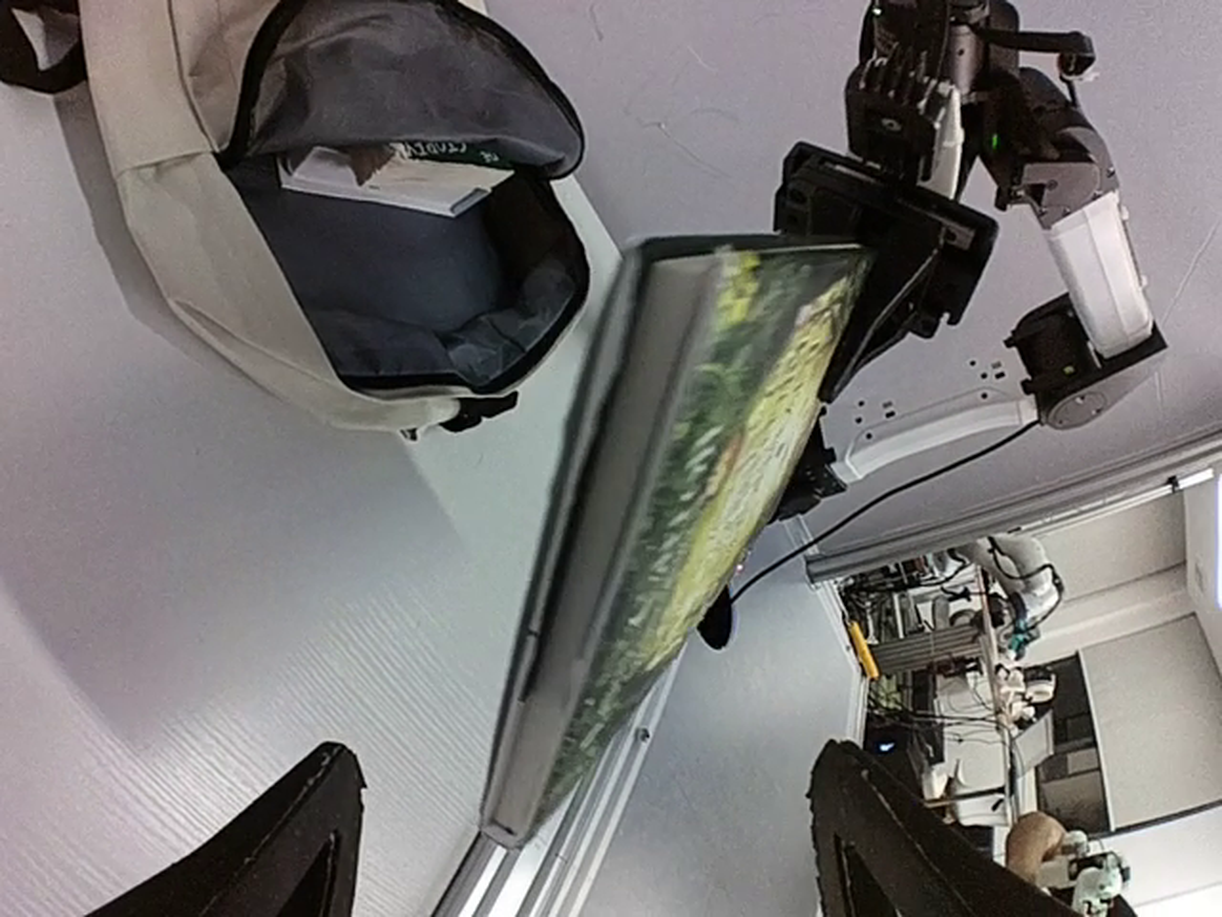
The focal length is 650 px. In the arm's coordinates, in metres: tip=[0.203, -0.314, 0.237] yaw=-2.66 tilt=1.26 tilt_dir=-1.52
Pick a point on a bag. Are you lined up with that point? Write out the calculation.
Bag: at (231, 243)
Where the gripper would land if it went straight down: (161, 758)
Gap right in the image: about -0.060 m, after correcting for the viewing angle (in raw pixels, the point is right of the landing spot)
Gap up in the image: about 0.221 m
Image right, in the arm's axes = (cos(yaw), sin(yaw)) = (cos(-2.66), sin(-2.66)) = (-0.886, -0.463)
Image up, in the arm's axes = (-sin(yaw), cos(yaw)) = (0.463, -0.886)
Move = gap right * image right + gap up * image up = -0.060 * (-0.886, -0.463) + 0.221 * (0.463, -0.886) = (0.155, -0.168) m
Goal = tip + move = (0.203, -0.314) + (0.155, -0.168) = (0.358, -0.482) m
Distance to move = sqrt(0.155^2 + (-0.168)^2) = 0.229 m
Lined up (within 0.02 m)? 0.229 >= 0.02, so no
